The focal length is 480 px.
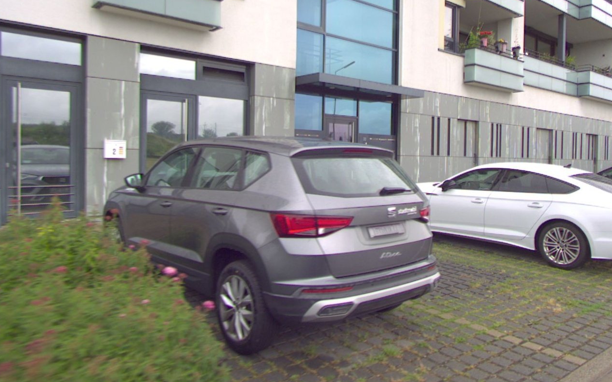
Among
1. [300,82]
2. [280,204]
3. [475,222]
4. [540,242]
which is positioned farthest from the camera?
[300,82]

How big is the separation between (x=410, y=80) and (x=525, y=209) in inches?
317

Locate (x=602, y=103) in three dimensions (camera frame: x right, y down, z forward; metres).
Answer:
(15.00, -4.24, 23.40)

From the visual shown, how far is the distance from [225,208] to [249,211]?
367 mm

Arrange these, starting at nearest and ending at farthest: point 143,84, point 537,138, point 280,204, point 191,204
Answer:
point 280,204, point 191,204, point 143,84, point 537,138

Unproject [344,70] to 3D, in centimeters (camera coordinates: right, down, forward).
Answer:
(104, -315, 1277)

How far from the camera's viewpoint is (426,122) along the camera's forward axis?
14774 mm

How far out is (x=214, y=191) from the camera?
404 cm

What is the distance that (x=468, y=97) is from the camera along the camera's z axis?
1610cm

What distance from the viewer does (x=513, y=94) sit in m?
17.9

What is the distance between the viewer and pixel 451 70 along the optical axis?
50.6ft

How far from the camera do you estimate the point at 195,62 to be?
10.2m

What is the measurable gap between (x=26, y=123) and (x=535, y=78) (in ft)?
60.0

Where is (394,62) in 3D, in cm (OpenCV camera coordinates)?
(265, -372, 1409)

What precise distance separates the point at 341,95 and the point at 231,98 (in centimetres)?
327

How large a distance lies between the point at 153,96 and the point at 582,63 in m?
25.4

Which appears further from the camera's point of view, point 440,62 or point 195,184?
point 440,62

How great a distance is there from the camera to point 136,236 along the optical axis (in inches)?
205

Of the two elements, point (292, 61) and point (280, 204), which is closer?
point (280, 204)

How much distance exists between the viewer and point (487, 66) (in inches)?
626

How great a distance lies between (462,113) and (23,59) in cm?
1274

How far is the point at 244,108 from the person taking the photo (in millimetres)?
11135

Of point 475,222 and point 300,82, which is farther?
point 300,82
